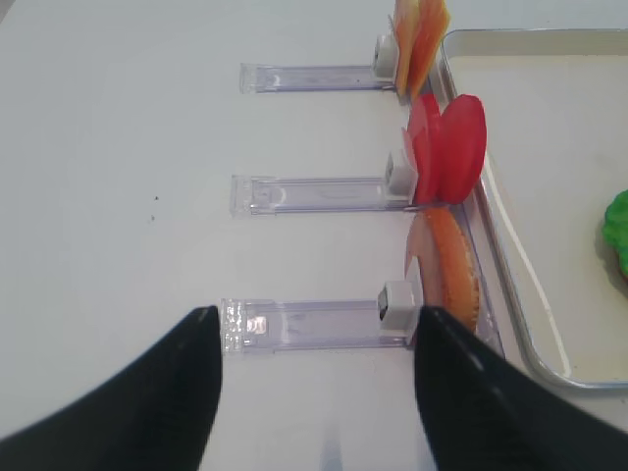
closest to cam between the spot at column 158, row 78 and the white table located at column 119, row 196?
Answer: white table located at column 119, row 196
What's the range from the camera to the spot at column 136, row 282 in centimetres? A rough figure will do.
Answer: 33
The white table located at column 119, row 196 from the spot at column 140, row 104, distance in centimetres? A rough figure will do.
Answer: 10
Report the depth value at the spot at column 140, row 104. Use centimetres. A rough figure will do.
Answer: 42
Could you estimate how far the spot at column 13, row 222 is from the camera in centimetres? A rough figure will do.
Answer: 36
